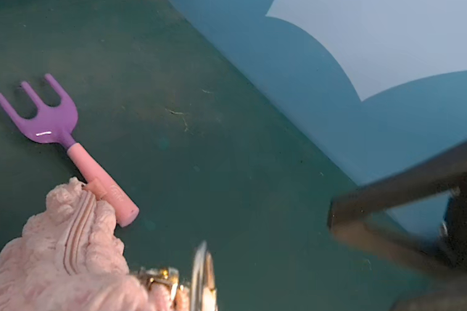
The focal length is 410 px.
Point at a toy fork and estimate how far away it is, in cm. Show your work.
Location: (51, 125)
Edge pixels: (20, 84), (131, 221)
Apparent size = √((131 − 20)² + (221 − 84)²) = 176 px
Real size ≈ 19.6 cm
Depth = focal length × real size ÷ apparent size = 410 × 19.6 ÷ 176 = 45.7 cm
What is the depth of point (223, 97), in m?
0.638
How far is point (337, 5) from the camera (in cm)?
63.7
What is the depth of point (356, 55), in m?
0.644
